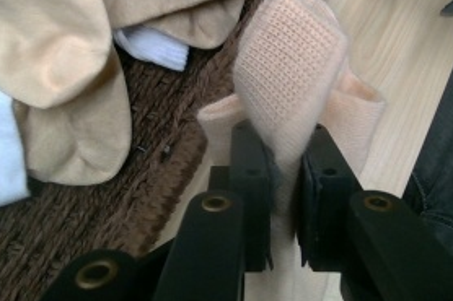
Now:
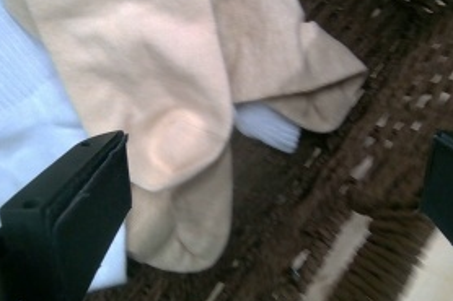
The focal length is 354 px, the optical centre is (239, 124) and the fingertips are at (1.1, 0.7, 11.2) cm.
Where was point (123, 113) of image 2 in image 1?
[8, 41]
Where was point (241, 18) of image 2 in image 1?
out of view
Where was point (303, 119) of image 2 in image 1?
[189, 37]
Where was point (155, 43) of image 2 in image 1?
out of view
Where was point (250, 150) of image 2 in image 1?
[145, 74]
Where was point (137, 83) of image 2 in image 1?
[16, 9]
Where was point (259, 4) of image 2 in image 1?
out of view
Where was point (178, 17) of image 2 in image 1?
out of view
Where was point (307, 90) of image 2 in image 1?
[184, 7]
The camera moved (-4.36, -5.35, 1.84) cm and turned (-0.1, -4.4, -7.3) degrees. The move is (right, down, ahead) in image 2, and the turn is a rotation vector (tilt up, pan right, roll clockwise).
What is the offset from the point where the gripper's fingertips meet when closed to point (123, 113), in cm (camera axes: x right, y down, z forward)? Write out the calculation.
Same point in image 1: (8, 41)
Lens distortion: small
Corrected for the turn = (8, 41) rotated by (0.1, 4.4, 7.3) degrees = (56, 18)
Parallax in y = 18 − 113 = -95 px
Pixels from centre = 18 − 124 = -106 px
Depth = (focal length × move down − pixels from centre × move ahead) / parallax = (354 × (-5.35) − (-106) × 1.84) / (-95) = (-1893.9 − (-195.04)) / (-95) = -1698.86 / (-95) = 17.9 cm
Right of the camera = (x − centre x) × depth / focal length = (123 − 239) × 17.9 / 354 = -5.9 cm
Down from the camera = (y − centre y) × depth / focal length = (113 − 124) × 17.9 / 354 = -0.6 cm
From the fingertips = (right, down, depth) − fingertips = (-5.9, -0.6, 17.9) − (1.1, 0.7, 11.2) = (-7.0, -1.3, 6.7) cm
Between the fingers? no
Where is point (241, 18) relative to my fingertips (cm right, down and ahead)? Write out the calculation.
Same point in image 1: out of view, so can't triangulate
Depth by eye ≈ 19.6 cm
Right of the camera = (x − centre x) × depth / focal length = (241 − 239) × 19.6 / 354 = 0.1 cm
Down from the camera = (y − centre y) × depth / focal length = (18 − 124) × 19.6 / 354 = -5.9 cm
From the fingertips = (right, down, depth) − fingertips = (0.1, -5.9, 19.6) − (1.1, 0.7, 11.2) = (-1.0, -6.6, 8.4) cm
Between the fingers? no
